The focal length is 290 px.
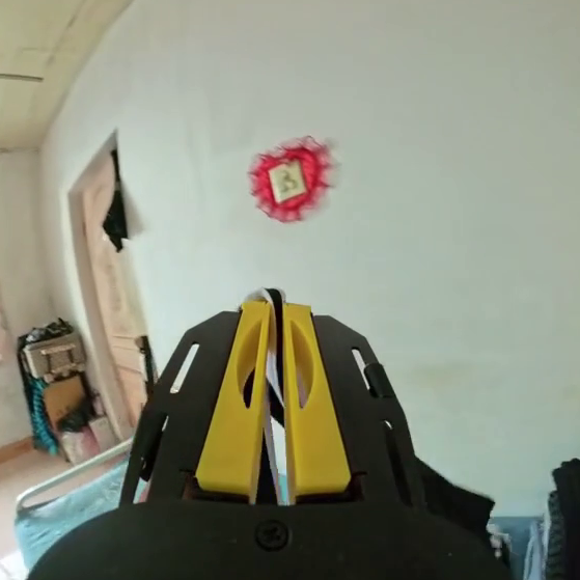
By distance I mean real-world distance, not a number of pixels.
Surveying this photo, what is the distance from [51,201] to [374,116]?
2942 mm

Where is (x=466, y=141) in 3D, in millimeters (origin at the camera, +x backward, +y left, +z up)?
(-543, -394, 335)

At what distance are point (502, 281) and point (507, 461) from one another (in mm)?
472

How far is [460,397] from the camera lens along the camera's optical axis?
62.4 cm

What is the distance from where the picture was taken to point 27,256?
2.37m

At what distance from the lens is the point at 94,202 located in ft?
5.86

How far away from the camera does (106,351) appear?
2.00 metres

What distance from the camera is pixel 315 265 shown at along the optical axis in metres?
0.80

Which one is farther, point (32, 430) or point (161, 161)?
point (32, 430)

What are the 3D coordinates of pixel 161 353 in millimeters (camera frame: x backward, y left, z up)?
(-1297, 620, -298)

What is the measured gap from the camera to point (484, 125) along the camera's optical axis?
1.678 feet

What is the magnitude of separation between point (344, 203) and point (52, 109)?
3.09 metres

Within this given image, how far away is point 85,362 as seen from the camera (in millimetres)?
2106

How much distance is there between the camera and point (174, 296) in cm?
117.0

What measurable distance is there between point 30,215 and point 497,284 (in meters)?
3.88

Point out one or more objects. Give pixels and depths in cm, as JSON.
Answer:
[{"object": "red ornament", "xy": [287, 181], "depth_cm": 81.5}]

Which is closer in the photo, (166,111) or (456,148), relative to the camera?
(456,148)

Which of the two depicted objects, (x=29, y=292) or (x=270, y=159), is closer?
(x=270, y=159)
